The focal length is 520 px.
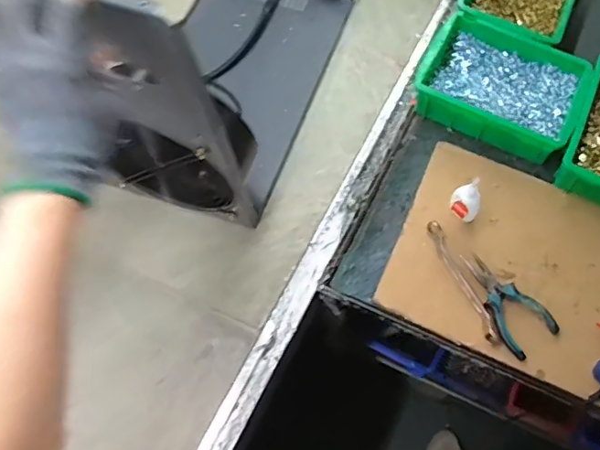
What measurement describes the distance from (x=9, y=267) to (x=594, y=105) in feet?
2.533

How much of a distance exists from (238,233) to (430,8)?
0.536m

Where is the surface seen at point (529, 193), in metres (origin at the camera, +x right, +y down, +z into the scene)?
(0.342, -0.047, 0.727)

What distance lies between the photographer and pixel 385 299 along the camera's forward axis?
68.8cm

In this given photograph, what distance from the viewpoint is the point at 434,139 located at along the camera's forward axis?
0.789m

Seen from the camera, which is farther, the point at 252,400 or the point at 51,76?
the point at 252,400

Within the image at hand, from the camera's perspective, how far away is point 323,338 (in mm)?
1314

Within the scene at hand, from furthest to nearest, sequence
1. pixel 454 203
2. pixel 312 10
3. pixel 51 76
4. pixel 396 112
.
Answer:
1. pixel 312 10
2. pixel 396 112
3. pixel 454 203
4. pixel 51 76

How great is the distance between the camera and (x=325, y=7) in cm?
92.6

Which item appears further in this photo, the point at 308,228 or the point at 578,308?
the point at 308,228

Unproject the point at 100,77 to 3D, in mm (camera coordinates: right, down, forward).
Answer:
(-202, -153, 573)

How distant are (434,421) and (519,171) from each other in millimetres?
774

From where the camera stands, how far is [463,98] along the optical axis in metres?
0.772

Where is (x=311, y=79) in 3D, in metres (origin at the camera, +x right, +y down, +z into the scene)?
(0.024, -0.251, 0.893)

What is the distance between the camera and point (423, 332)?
0.678m

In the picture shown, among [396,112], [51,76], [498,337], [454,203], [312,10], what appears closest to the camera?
[51,76]

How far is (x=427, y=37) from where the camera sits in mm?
899

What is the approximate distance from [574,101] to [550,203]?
171mm

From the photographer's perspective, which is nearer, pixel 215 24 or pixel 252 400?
pixel 252 400

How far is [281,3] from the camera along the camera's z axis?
941mm

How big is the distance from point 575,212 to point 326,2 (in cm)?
56.4

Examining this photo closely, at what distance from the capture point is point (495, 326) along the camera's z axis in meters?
0.647

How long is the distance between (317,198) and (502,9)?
466 millimetres
